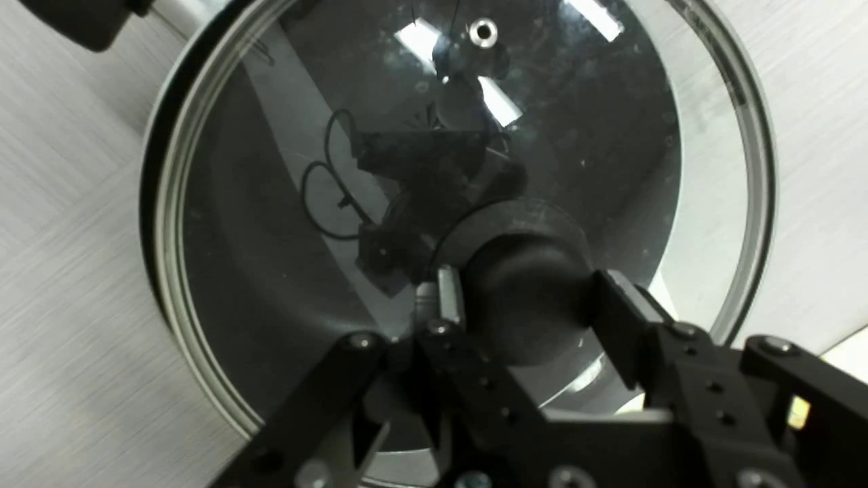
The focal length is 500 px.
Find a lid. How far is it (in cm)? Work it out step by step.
Position in the image: (384, 117)
Edges: (155, 234), (766, 116)
Size in pixels = √((766 - 155)² + (234 - 116)²) = 622 px
Physical size ≈ 25.4 cm
Depth = focal length · physical size / size in pixels = 500 · 25.4 / 622 = 20.4 cm
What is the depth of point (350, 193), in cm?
19.7
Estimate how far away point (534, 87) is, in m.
0.196
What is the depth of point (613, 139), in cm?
20.8
